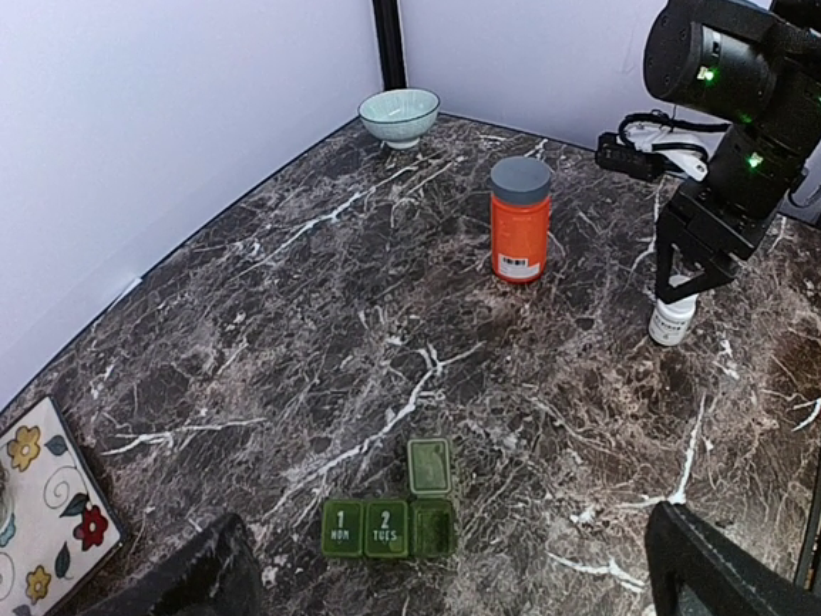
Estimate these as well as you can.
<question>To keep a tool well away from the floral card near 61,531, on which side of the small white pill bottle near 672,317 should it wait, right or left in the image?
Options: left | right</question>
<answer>right</answer>
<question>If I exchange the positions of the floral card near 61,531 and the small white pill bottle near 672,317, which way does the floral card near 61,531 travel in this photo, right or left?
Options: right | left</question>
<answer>right</answer>
